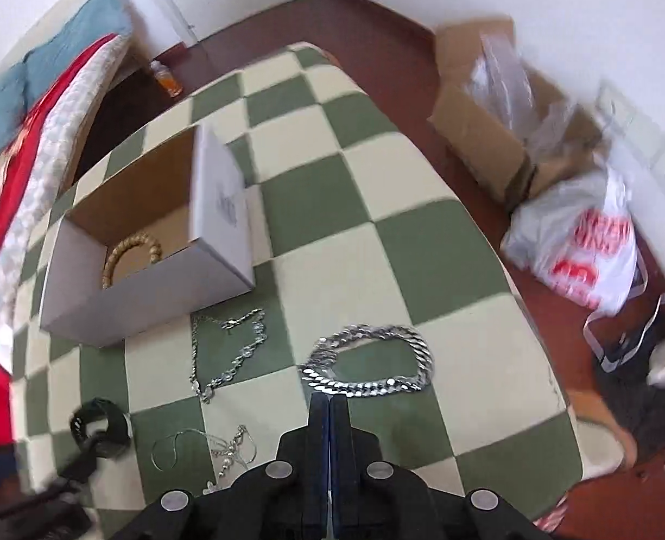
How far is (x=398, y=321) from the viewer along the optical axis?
194 mm

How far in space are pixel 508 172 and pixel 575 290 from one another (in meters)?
0.256

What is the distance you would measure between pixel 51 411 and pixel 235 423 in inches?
9.73

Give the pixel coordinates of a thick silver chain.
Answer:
[368,361]

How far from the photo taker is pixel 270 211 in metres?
0.255

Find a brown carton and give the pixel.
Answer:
[493,111]

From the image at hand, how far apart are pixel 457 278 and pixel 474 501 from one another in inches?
6.06

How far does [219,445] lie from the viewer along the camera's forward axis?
18.5 cm

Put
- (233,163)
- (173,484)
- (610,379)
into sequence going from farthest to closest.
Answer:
(610,379) > (233,163) > (173,484)

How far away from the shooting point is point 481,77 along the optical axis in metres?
0.669

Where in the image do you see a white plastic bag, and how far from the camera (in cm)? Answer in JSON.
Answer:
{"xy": [586, 241], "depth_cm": 43.0}

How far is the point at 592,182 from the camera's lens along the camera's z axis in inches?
17.51

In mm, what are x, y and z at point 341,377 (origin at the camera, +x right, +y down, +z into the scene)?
(5, 62, 187)

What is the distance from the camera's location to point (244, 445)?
0.182m

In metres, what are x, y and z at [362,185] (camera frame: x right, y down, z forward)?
(0.022, -0.064, 0.244)

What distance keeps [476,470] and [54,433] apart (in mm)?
384

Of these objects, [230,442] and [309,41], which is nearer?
[230,442]

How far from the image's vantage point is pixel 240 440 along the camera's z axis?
0.603 ft

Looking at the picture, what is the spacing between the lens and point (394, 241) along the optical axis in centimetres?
21.8

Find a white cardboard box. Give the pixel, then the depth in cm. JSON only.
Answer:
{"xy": [151, 296], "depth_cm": 20.0}

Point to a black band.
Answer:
(100, 429)

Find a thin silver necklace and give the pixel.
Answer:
[233, 350]

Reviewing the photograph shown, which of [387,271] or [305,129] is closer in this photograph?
[387,271]
